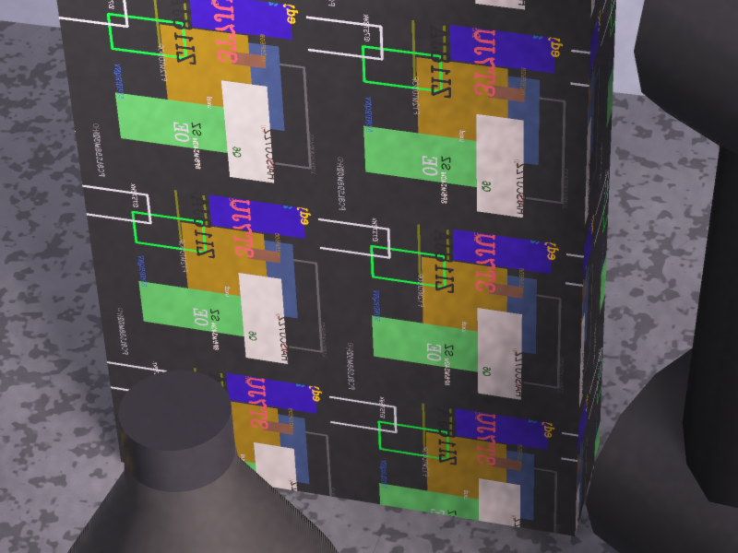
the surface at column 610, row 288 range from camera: 118.3 cm
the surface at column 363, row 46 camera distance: 92.9 cm
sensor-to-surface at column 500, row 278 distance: 98.8 cm
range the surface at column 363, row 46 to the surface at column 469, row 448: 20.0 cm
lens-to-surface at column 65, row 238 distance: 122.1 cm
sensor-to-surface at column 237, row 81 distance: 95.4 cm
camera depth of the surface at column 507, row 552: 107.0 cm
